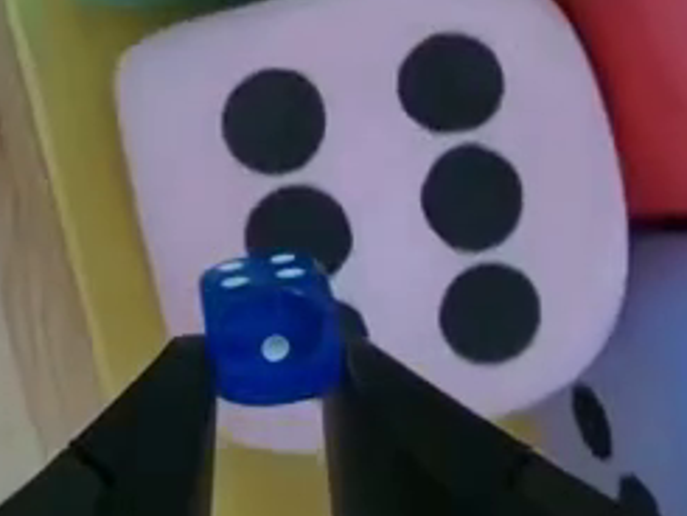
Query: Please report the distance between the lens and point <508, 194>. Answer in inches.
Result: About 6.2 inches.
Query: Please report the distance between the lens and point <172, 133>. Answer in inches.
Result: About 5.8 inches.
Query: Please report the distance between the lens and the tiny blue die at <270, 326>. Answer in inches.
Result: About 3.9 inches.
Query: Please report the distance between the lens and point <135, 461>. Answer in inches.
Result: About 2.8 inches.
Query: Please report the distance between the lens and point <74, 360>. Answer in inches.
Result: About 8.9 inches.
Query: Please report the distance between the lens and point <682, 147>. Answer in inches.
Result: About 6.6 inches.
